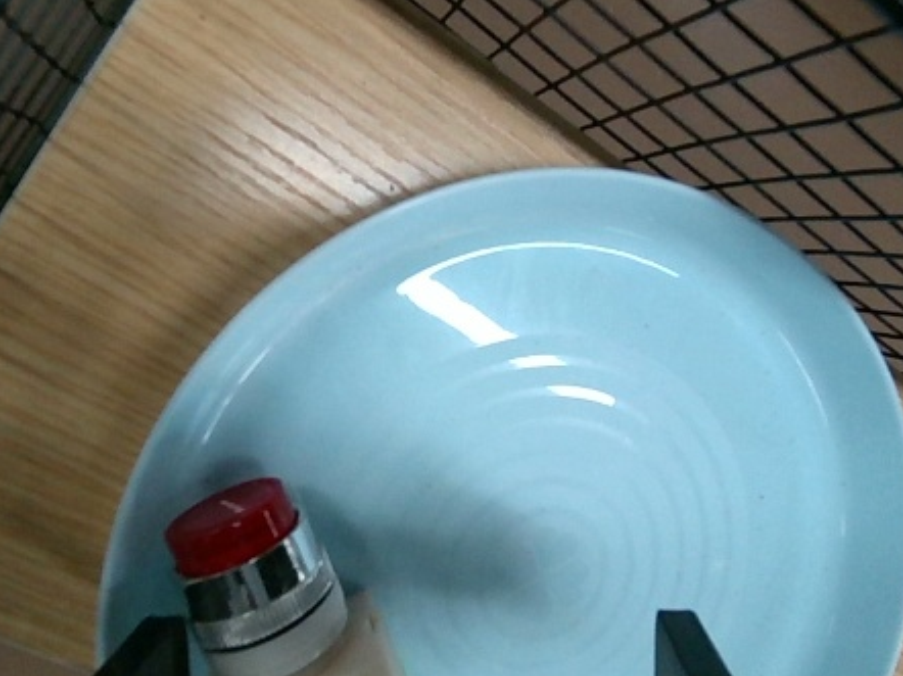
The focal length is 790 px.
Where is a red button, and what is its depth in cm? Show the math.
Location: (235, 525)
Edge pixels: (175, 556), (288, 499)
Size in pixels = sqrt((288 - 175)^2 + (556 - 499)^2) = 127 px
Real size ≈ 2.2 cm
Distance from the camera = focal length * real size / size in pixels = 790 * 2.2 / 127 = 13.7 cm
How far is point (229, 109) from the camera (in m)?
0.157
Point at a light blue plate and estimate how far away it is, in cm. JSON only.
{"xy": [562, 405], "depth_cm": 18.1}
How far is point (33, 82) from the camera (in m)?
0.140
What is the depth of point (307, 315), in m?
0.155
